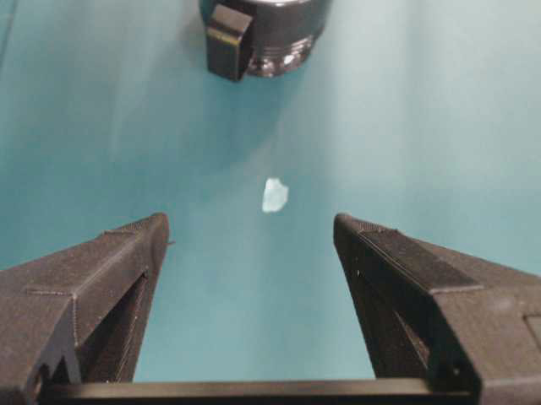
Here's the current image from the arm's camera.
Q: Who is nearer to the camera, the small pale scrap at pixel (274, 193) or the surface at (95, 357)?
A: The surface at (95, 357).
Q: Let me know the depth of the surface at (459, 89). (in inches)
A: 12.0 inches.
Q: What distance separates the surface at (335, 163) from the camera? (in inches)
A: 11.1 inches.
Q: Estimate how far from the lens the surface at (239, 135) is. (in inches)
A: 11.2 inches.
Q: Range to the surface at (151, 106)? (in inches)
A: 11.3 inches.
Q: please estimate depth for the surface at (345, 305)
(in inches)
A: 10.1 inches.
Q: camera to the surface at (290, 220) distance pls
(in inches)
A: 10.6 inches.
